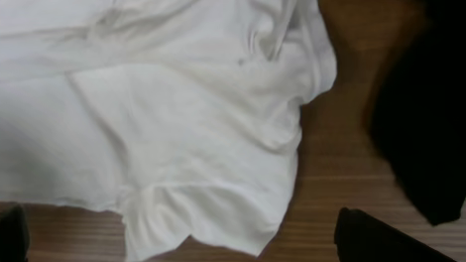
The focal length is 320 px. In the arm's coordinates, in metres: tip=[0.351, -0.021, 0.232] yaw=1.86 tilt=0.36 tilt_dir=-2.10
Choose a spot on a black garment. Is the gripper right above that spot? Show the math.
Black garment: at (439, 129)
Where the gripper would land: (249, 99)
Offset right in the image ≈ 0.156 m
Offset up in the image ≈ -0.013 m
Image right, in the arm's axes = (cos(yaw), sin(yaw)) = (cos(1.86), sin(1.86)) = (-0.285, 0.958)
Image up, in the arm's axes = (-sin(yaw), cos(yaw)) = (-0.958, -0.285)
Move = offset right × image right + offset up × image up = 0.156 × (-0.285, 0.958) + (-0.013) × (-0.958, -0.285) = (-0.032, 0.153) m
New position = tip + move = (0.351, -0.021) + (-0.032, 0.153) = (0.319, 0.132) m
Length of the move = √((-0.032)² + 0.153²) = 0.156 m
Lined up (within 0.02 m)? 0.156 ≥ 0.02, so no
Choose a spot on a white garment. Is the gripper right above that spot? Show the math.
White garment: at (95, 84)
Where the gripper would land: (249, 99)
Offset right in the image ≈ -0.179 m
Offset up in the image ≈ 0.008 m
Image right, in the arm's axes = (cos(yaw), sin(yaw)) = (cos(1.86), sin(1.86)) = (-0.285, 0.958)
Image up, in the arm's axes = (-sin(yaw), cos(yaw)) = (-0.958, -0.285)
Move = offset right × image right + offset up × image up = -0.179 × (-0.285, 0.958) + 0.008 × (-0.958, -0.285) = (0.043, -0.174) m
New position = tip + move = (0.351, -0.021) + (0.043, -0.174) = (0.394, -0.195) m
Length of the move = √(0.043² + (-0.174)²) = 0.179 m
Lined up (within 0.02 m)? 0.179 ≥ 0.02, so no
